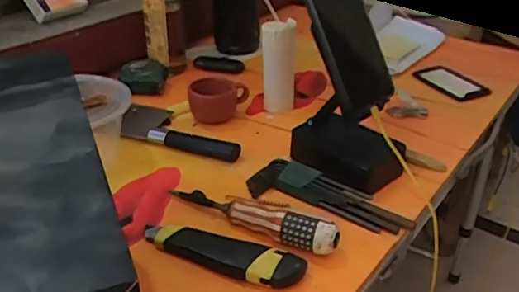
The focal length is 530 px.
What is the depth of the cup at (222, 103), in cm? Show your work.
Opposite edges: (187, 94), (249, 94)
Actual size ≈ 8.4 cm
Size in pixels = 249 − 187 = 62 px
Depth = focal length × actual size ÷ size in pixels = 530 × 8.4 ÷ 62 = 71.8 cm
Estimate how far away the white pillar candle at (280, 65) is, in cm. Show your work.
Opposite edges: (278, 20), (275, 112)
Actual size ≈ 12.9 cm
Size in pixels = √((278 − 275)² + (112 − 20)²) = 92 px
Depth = focal length × actual size ÷ size in pixels = 530 × 12.9 ÷ 92 = 74.3 cm
